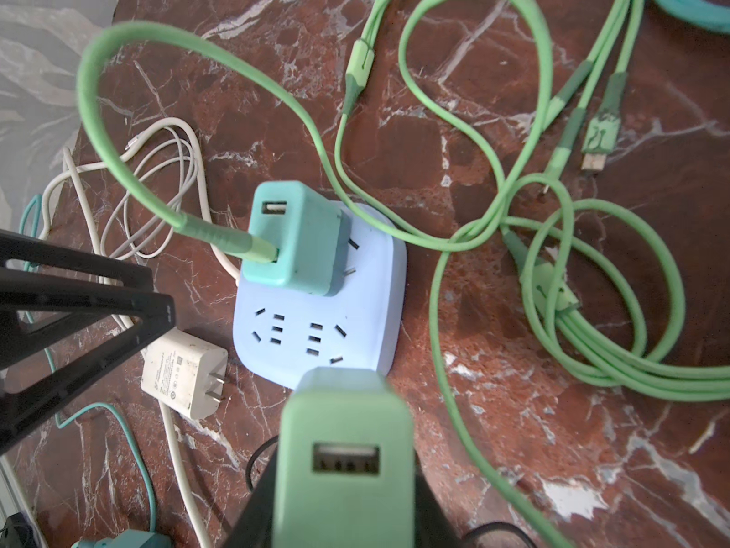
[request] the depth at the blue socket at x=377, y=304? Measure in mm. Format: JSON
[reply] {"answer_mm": 151}
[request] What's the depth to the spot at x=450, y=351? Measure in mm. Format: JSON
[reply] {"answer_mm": 166}
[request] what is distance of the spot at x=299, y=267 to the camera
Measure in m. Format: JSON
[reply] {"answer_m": 0.121}
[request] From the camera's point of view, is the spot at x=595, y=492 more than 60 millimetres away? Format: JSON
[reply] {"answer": true}
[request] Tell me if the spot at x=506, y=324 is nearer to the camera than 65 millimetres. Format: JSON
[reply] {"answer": false}
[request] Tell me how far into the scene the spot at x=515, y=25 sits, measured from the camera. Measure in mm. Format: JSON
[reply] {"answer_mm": 169}
